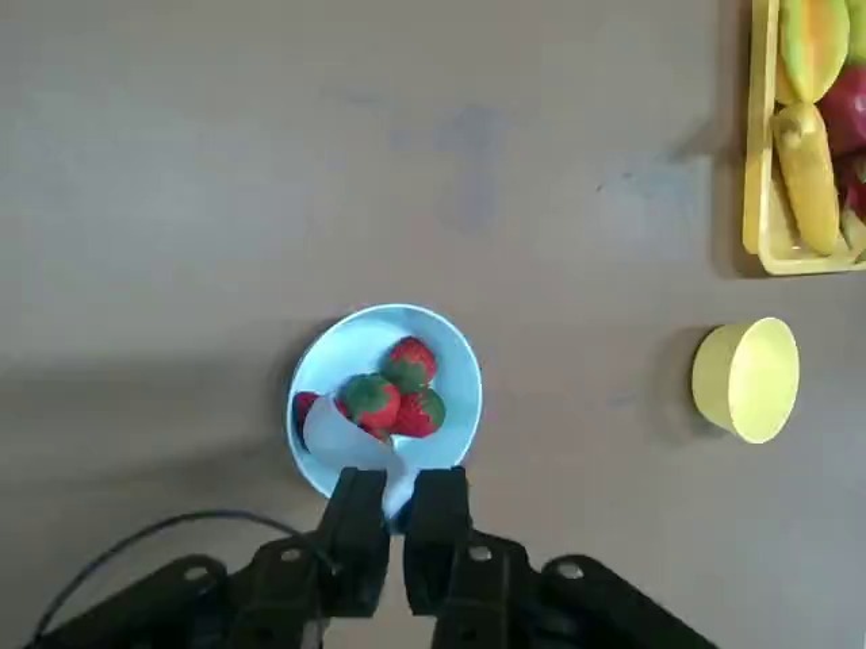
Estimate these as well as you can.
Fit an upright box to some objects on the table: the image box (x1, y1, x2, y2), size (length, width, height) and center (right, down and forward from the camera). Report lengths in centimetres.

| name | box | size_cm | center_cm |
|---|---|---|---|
| light blue bowl | [286, 304, 482, 496] | [11.5, 10.4, 4.5] | [-3.3, 3.9, 32.0] |

